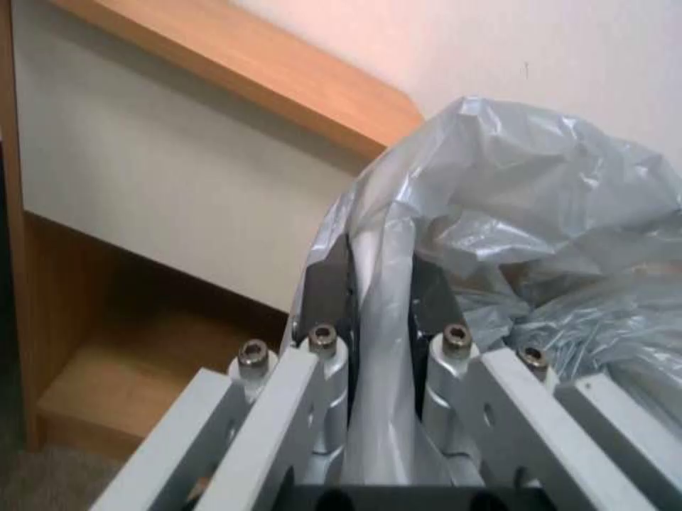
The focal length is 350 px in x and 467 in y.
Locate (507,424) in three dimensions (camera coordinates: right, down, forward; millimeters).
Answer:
(36, 27, 73)

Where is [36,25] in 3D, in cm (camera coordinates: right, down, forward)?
(-22.2, -12.6, 25.0)

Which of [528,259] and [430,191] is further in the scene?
[528,259]

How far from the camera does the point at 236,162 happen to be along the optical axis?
0.959 feet

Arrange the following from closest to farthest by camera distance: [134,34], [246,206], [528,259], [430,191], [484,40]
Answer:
[430,191] < [528,259] < [134,34] < [246,206] < [484,40]

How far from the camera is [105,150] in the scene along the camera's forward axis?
288 mm

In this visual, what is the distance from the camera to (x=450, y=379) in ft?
0.290

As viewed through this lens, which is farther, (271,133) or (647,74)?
(647,74)

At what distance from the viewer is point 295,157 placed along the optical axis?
0.955 feet

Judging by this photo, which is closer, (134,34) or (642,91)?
(134,34)

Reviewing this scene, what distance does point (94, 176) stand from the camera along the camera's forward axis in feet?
0.974

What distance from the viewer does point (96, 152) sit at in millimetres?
289

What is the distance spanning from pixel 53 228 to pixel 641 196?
1.572ft

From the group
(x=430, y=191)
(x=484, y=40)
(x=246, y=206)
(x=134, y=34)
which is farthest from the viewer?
(x=484, y=40)

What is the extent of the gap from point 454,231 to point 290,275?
21.2 cm

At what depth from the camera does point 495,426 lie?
7.7 cm

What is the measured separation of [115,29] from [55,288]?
0.875ft

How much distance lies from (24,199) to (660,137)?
91.3 cm

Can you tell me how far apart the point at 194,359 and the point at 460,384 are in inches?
21.03

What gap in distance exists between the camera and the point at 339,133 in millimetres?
268

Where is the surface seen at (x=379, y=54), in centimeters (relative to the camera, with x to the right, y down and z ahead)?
(6.4, -24.4, 55.5)

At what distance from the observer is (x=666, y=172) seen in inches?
5.57

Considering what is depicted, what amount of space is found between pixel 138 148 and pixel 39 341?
244mm
